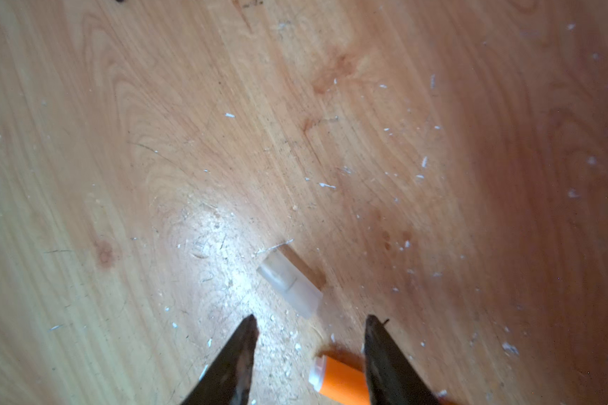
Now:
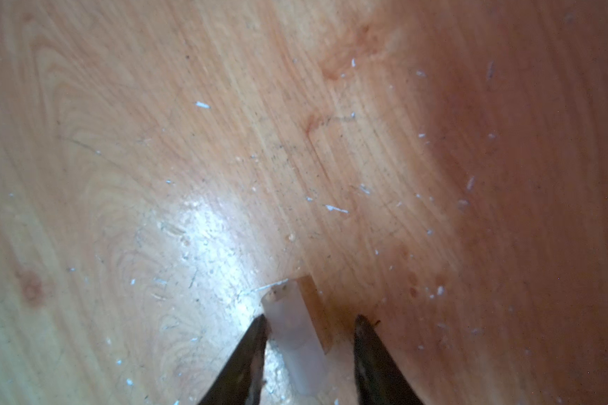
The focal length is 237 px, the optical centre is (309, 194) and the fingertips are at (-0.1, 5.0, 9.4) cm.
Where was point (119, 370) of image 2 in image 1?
[167, 315]
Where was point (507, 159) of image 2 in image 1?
[450, 144]
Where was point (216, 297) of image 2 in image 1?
[239, 255]
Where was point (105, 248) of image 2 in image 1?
[159, 222]
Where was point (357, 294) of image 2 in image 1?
[345, 249]
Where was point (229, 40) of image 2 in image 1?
[248, 70]
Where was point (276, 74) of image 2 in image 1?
[282, 91]
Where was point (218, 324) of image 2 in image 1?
[241, 276]
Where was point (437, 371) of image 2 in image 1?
[409, 308]
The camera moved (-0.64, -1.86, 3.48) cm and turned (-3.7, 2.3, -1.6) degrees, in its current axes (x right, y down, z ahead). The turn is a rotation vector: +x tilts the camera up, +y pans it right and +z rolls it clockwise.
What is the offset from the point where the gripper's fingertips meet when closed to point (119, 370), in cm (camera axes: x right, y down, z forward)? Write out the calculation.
Match in image 1: (167, 315)
Lens distortion: small
Corrected for the turn = (167, 315) rotated by (3.7, -2.3, 1.6) degrees = (155, 295)
Disparity in y = 295 - 370 = -75 px
Pixels from centre = 295 - 194 = 101 px
Depth = (focal length · move down - pixels from centre · move ahead) / disparity = (237 · (-1.86) - 101 · 3.48) / (-75) = (-440.82 - 351.48) / (-75) = -792.3 / (-75) = 10.6 cm
Right of the camera ≈ -8.5 cm
Down from the camera ≈ 7.4 cm
Offset = (right, down, depth) - fingertips = (-8.5, 7.4, 10.6) - (-0.1, 5.0, 9.4) = (-8.4, 2.4, 1.2) cm
Between the fingers? no
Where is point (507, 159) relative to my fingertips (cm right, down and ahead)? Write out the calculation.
Match in image 1: (450, 144)
Lens distortion: small
Corrected for the turn = (450, 144) rotated by (3.7, -2.3, 1.6) degrees = (441, 133)
Disparity in x = 441 - 507 = -66 px
Pixels from centre = 441 - 309 = 132 px
Depth = (focal length · move right - pixels from centre · move ahead) / disparity = (237 · (-0.64) - 132 · 3.48) / (-66) = (-151.68 - 459.36) / (-66) = -611.04 / (-66) = 9.3 cm
Right of the camera = (x - centre x) · depth / focal length = (507 - 309) · 9.3 / 237 = 7.8 cm
Down from the camera = (y - centre y) · depth / focal length = (159 - 194) · 9.3 / 237 = -1.4 cm
Offset = (right, down, depth) - fingertips = (7.8, -1.4, 9.3) - (-0.1, 5.0, 9.4) = (7.9, -6.4, -0.1) cm
Between the fingers? no
